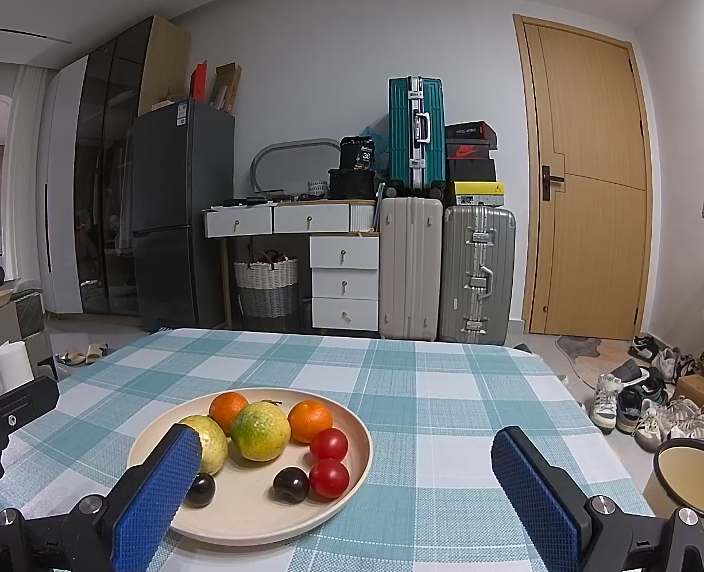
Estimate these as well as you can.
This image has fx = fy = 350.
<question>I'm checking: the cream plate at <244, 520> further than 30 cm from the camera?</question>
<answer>no</answer>
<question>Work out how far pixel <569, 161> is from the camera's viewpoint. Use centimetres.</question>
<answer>It's 197.8 cm away.</answer>
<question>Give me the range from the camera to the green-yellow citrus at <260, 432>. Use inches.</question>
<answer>The depth is 9.2 in.</answer>
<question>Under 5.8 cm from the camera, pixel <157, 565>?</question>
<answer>no</answer>
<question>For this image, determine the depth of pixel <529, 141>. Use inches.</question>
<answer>Depth: 79.9 in.</answer>
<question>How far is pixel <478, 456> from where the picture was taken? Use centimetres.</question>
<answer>25.0 cm or so.</answer>
